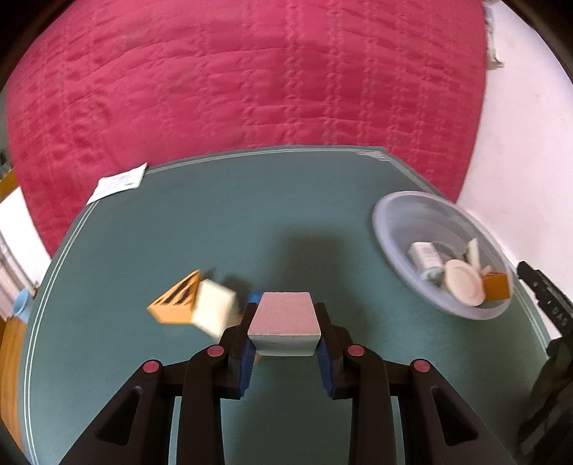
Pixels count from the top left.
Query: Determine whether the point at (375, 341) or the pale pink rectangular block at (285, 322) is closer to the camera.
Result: the pale pink rectangular block at (285, 322)
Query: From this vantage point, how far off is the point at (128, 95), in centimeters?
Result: approximately 30.8 cm
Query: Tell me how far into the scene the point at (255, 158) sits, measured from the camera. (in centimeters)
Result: approximately 43.8 cm
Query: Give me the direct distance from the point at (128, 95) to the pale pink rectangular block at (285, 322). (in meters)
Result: approximately 0.574 m
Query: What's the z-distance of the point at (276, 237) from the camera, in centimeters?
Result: approximately 26.5 cm
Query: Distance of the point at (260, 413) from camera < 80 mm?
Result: nope
